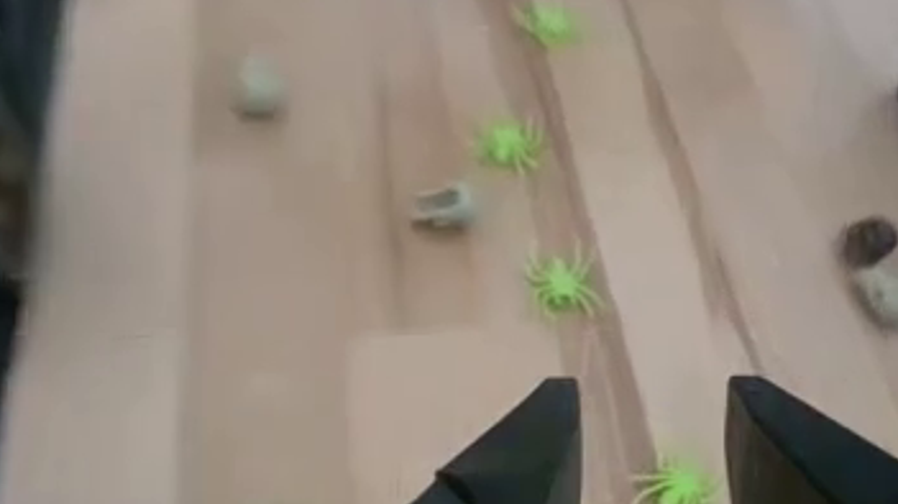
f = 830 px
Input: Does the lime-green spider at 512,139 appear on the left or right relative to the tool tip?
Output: For the lime-green spider at 512,139, it's left.
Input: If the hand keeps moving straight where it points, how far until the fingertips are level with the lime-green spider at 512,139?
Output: Approximately 223 mm.
